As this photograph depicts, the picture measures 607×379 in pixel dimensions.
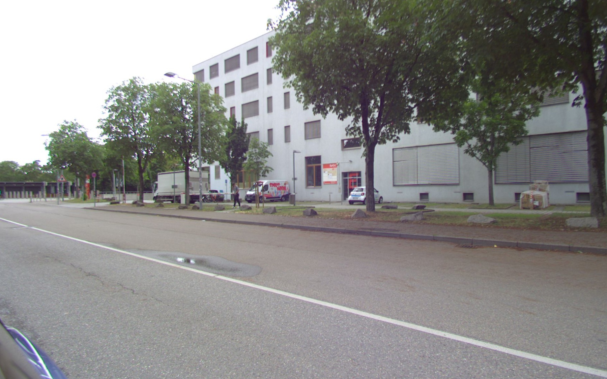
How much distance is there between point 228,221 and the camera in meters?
15.9

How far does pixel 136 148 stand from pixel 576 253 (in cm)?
3273

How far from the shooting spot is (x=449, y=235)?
371 inches

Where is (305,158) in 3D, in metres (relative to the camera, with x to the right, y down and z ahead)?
(0.27, -3.43, 38.07)

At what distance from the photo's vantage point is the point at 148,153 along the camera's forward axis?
29.7m

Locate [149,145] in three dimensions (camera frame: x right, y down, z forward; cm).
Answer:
(-1384, -385, 3018)

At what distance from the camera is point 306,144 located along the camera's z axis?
3796 cm

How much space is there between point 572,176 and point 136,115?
111ft

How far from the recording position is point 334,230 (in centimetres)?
1169

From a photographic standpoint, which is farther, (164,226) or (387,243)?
(164,226)

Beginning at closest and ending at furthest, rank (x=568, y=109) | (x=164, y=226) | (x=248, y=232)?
(x=248, y=232) < (x=164, y=226) < (x=568, y=109)

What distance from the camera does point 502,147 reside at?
21.9 m

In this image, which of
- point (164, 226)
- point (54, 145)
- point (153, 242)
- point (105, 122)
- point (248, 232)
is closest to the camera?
point (153, 242)

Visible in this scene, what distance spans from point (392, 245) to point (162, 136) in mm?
20366

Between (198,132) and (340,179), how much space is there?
15.8 m

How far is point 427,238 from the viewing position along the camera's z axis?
955 cm

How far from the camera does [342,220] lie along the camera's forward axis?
14342mm

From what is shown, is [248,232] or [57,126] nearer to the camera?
[248,232]

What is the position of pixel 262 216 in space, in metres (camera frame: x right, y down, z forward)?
(-2.18, 1.38, 17.94)

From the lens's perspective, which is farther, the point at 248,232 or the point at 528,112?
the point at 528,112

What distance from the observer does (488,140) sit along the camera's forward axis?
2607 centimetres

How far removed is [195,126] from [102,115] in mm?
11530

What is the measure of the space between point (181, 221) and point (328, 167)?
20997mm
